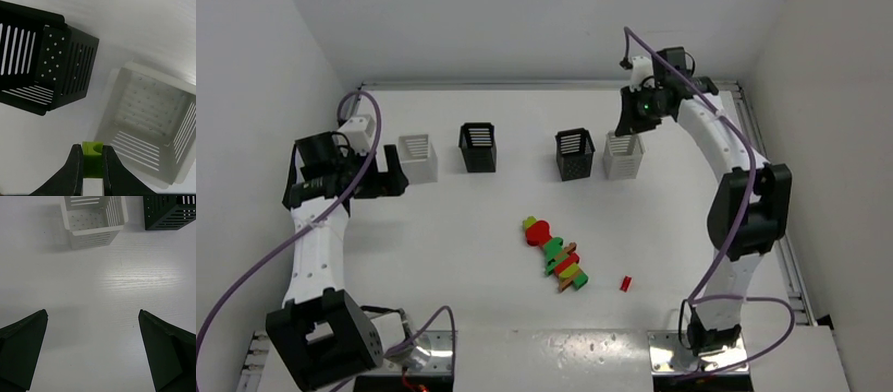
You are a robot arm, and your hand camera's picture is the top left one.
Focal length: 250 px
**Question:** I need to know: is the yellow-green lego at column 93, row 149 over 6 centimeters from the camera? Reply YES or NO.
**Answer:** YES

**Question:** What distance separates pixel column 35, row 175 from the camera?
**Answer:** 34.8 centimeters

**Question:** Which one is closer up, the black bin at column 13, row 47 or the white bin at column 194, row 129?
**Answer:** the white bin

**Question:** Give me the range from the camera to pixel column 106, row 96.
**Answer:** 19.8 centimeters

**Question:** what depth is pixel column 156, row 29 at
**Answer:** 28.5 centimeters

